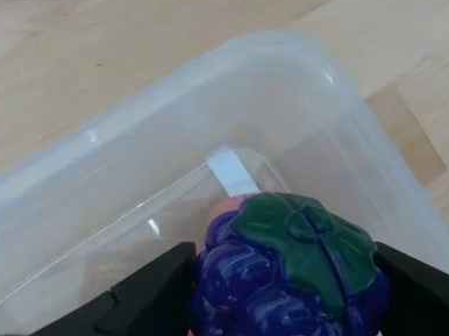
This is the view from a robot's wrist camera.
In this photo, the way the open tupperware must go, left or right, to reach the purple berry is right.
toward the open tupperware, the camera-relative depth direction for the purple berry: farther
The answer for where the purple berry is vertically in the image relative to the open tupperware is down.
